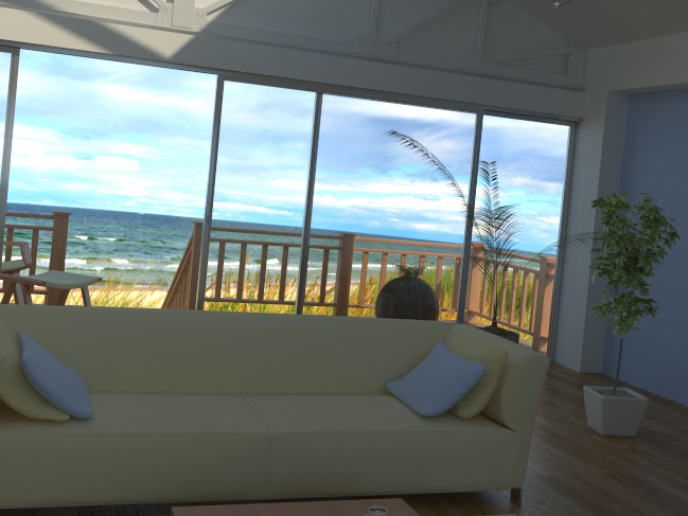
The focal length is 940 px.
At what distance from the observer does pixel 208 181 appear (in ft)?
21.6

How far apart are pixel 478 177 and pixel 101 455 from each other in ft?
14.8

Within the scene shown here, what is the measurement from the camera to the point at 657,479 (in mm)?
4569

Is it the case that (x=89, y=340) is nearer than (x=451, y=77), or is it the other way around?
(x=89, y=340)

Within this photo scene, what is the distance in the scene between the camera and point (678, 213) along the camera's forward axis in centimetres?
651

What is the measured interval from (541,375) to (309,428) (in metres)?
1.04

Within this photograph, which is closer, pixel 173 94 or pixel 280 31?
pixel 280 31

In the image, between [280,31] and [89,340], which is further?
[280,31]

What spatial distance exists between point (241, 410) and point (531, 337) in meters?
4.20

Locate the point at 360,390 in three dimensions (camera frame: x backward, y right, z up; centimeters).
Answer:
(-441, 8, -61)

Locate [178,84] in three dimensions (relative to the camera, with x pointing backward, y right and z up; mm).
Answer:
(-12919, -2253, 2378)

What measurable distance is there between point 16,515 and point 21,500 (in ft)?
0.56

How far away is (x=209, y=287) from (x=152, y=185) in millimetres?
6609

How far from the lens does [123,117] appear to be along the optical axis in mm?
12792

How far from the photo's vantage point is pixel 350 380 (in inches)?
173

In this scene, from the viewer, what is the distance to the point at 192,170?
13069 millimetres

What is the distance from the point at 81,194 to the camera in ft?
41.8

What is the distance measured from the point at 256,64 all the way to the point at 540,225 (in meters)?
2.63

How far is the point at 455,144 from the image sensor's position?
282 inches

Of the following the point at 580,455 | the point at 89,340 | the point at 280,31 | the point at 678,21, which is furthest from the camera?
the point at 280,31

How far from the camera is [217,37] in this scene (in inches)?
258

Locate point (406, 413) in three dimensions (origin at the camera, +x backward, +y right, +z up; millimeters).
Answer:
(-3977, 264, -652)

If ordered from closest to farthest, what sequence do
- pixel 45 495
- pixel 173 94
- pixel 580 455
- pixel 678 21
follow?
pixel 45 495, pixel 580 455, pixel 678 21, pixel 173 94
